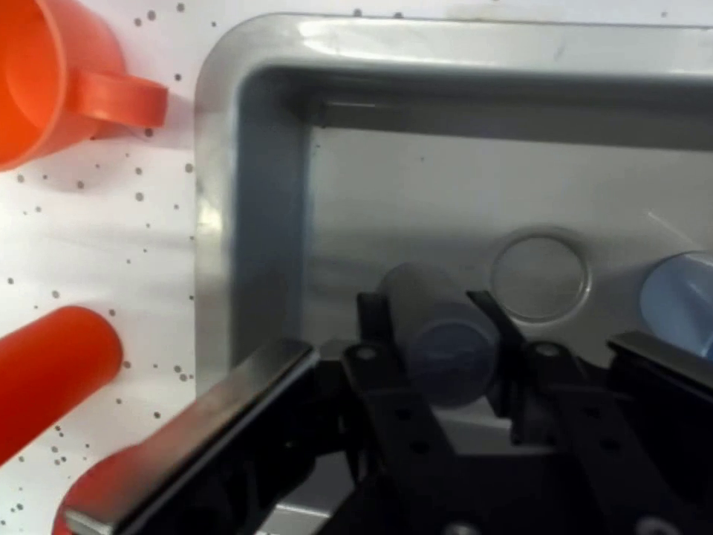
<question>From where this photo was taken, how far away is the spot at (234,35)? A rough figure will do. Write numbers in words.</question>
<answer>sixteen centimetres</answer>
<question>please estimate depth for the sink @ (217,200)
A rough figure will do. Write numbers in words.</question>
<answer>eighteen centimetres</answer>
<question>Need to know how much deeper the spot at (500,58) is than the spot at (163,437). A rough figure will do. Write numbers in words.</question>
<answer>six centimetres</answer>
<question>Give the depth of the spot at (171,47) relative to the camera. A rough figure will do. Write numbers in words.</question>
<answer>seventeen centimetres</answer>
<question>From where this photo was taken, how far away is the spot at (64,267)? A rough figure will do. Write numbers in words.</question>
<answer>twenty centimetres</answer>
